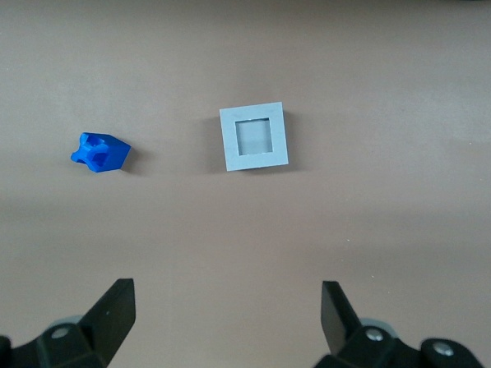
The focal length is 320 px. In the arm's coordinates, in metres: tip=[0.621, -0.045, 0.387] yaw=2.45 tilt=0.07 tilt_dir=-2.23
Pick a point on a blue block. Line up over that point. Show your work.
Blue block: pixel (254, 140)
Where the gripper would land: (250, 188)
Gap right in the image ≈ 0.010 m
Gap up in the image ≈ 0.081 m
Image right, in the arm's axes = (cos(yaw), sin(yaw)) = (cos(2.45), sin(2.45)) = (-0.770, 0.638)
Image up, in the arm's axes = (-sin(yaw), cos(yaw)) = (-0.638, -0.770)
Move = gap right × image right + gap up × image up = 0.010 × (-0.770, 0.638) + 0.081 × (-0.638, -0.770) = (-0.059, -0.056) m
Goal = tip + move = (0.621, -0.045) + (-0.059, -0.056) = (0.562, -0.101) m
Distance to move = √((-0.059)² + (-0.056)²) = 0.081 m
Lined up already (within 0.02 m)? 0.081 ≥ 0.02, so no
